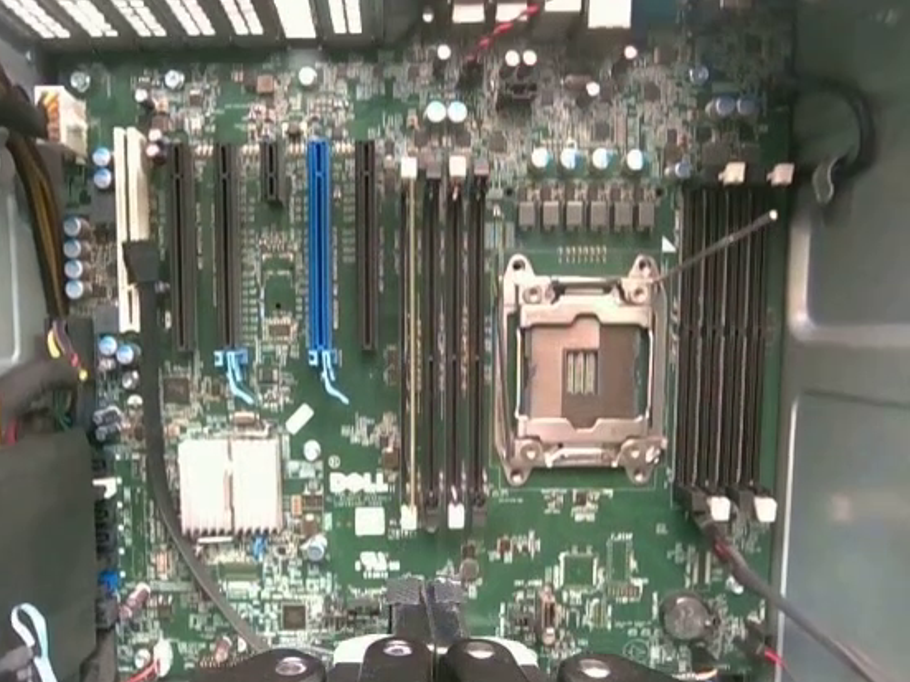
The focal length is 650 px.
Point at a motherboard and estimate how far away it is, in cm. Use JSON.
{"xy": [349, 474], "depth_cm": 29.9}
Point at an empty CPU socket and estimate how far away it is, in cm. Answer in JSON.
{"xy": [580, 369], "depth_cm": 29.1}
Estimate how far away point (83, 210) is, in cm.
29.0
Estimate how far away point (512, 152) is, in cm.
28.6
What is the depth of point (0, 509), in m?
0.211
